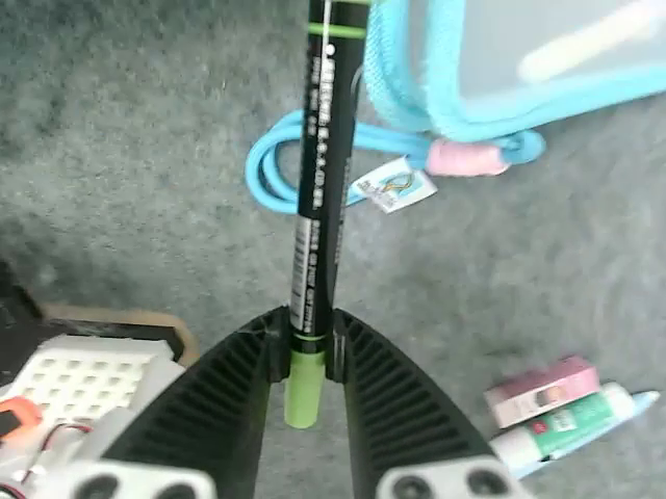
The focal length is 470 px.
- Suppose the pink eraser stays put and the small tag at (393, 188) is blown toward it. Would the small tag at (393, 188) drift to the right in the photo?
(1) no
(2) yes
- 2
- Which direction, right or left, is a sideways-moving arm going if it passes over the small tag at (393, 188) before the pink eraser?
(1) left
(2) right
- 2
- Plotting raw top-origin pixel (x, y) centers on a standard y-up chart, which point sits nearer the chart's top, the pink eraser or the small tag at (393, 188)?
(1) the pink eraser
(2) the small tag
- 1
